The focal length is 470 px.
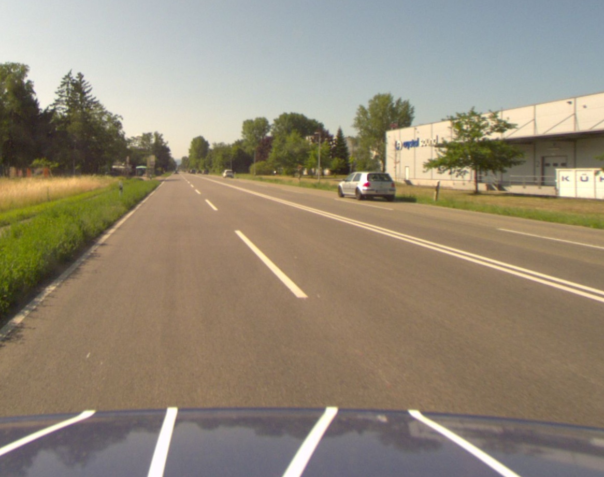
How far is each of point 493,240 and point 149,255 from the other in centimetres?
767

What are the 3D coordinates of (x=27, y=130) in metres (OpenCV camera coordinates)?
(-39.90, -15.18, 59.88)

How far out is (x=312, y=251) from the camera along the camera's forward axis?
9.54m

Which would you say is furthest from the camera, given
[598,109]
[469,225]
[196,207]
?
[598,109]

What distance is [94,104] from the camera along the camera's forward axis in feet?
227

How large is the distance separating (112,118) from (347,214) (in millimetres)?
58787

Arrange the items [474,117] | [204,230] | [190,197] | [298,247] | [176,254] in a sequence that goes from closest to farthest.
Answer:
[176,254]
[298,247]
[204,230]
[190,197]
[474,117]

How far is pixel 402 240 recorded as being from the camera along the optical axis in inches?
436

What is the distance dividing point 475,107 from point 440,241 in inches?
1007

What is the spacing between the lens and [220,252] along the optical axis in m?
9.33

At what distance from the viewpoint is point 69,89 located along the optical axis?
201ft

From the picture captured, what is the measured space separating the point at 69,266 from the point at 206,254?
264 centimetres

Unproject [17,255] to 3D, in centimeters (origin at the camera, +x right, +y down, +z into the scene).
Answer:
(-465, 35, 693)

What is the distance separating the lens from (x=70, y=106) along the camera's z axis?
6083 centimetres

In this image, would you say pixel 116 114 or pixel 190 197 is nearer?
pixel 190 197

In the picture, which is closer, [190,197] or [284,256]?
[284,256]

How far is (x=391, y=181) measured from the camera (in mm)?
22411

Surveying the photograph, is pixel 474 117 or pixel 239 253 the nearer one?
pixel 239 253

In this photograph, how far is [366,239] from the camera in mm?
11217

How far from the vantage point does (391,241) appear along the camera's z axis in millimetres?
10907

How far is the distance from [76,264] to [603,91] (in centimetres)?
5284

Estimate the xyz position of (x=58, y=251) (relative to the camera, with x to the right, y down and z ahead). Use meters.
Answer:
(-3.81, 0.27, 6.77)

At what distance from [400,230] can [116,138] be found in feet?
198
